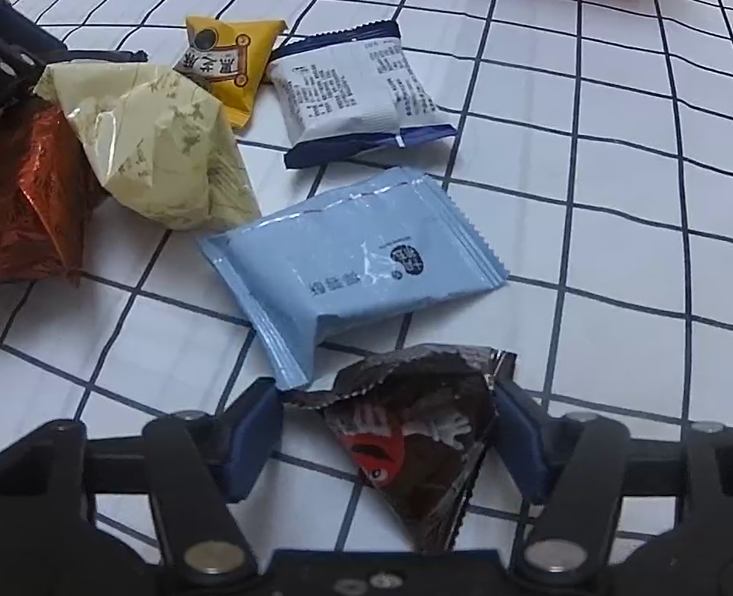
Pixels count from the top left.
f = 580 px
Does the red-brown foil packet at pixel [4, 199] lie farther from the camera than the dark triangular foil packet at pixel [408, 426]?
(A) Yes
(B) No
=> (A) Yes
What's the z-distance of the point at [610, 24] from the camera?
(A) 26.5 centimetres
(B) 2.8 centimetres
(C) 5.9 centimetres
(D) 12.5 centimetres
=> (A) 26.5 centimetres
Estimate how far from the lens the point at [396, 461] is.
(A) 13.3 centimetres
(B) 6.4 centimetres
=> (A) 13.3 centimetres
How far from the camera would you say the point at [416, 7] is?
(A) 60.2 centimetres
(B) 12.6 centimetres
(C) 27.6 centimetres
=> (C) 27.6 centimetres
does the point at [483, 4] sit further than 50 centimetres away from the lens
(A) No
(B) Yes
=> (A) No
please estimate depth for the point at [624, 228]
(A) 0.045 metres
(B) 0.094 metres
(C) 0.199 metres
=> (C) 0.199 metres
